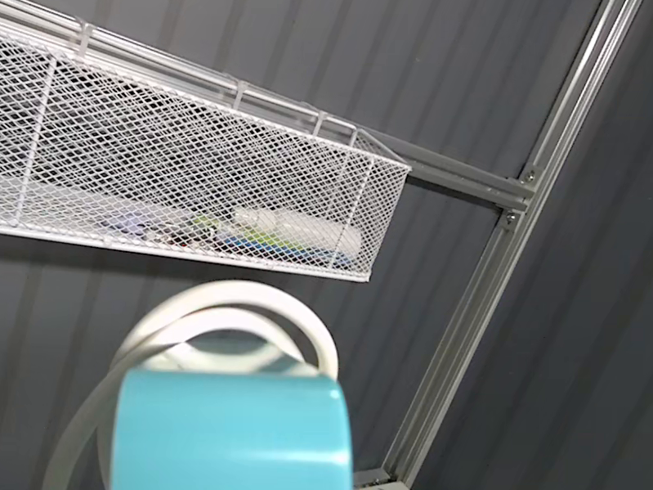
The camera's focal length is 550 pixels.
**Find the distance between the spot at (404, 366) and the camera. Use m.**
0.865 meters

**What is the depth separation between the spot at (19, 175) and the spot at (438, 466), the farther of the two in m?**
0.636 meters

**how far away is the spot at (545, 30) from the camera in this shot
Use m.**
0.746 meters

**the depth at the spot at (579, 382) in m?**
0.797 meters

